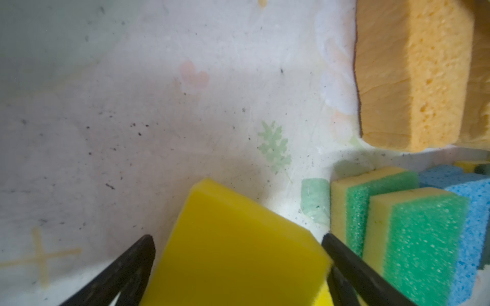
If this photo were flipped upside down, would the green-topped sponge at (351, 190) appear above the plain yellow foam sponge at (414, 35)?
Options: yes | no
yes
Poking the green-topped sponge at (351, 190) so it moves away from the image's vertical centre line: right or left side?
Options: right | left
left
